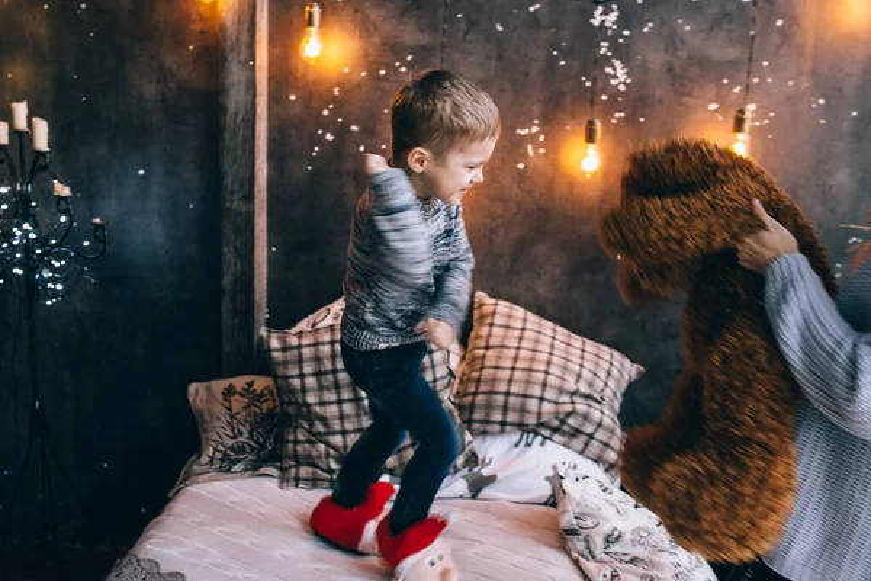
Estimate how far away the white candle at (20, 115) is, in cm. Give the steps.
Endpoints: (19, 101), (21, 131)
Real span ≈ 10.1 cm
Apparent span = √((21 − 19)² + (131 − 101)²) = 30 px
Focal length ≈ 680 px
Depth = focal length × real span / apparent span = 680 × 10.1 / 30 = 228.9 cm
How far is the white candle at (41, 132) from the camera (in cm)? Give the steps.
Endpoints: (39, 117), (41, 151)
Real span ≈ 11.4 cm
Apparent span = √((41 − 39)² + (151 − 117)²) = 34 px
Depth = focal length × real span / apparent span = 680 × 11.4 / 34 = 228.0 cm
